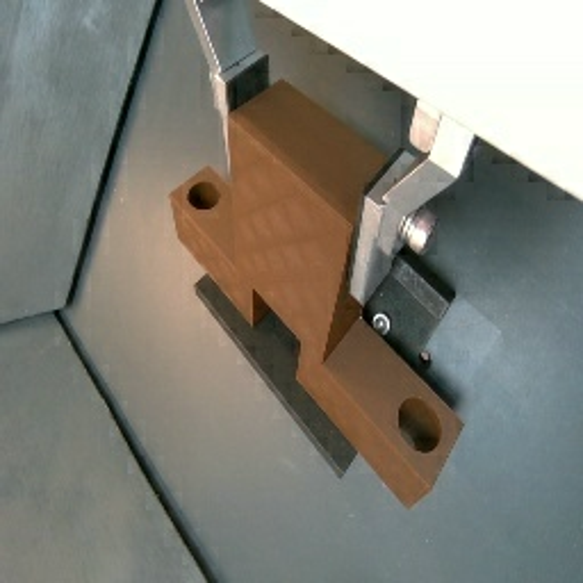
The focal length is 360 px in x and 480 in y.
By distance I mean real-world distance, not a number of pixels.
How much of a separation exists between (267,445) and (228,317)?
0.08 metres

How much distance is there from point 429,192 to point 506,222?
0.342ft

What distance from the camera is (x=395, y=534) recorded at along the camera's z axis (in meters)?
0.20

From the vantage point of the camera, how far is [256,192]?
0.14 metres

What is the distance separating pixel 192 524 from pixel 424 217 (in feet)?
0.86

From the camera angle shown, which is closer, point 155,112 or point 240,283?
point 240,283

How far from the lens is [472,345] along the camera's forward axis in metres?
0.18

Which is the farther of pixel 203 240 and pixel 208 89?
pixel 208 89

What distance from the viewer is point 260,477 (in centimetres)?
24.7

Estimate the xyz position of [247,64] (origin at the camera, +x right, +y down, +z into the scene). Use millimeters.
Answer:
(-14, -65, 135)

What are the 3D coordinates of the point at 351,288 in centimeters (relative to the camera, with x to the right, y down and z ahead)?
(2.5, -0.1, 13.1)

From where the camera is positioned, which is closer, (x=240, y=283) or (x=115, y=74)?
(x=240, y=283)

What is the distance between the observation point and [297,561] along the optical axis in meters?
0.24

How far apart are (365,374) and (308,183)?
0.269 feet

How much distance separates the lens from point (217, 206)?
21.1 cm

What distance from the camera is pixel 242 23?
0.442ft

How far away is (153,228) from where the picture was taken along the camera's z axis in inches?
11.34

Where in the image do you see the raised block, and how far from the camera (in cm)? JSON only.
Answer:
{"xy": [297, 228], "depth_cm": 13.3}
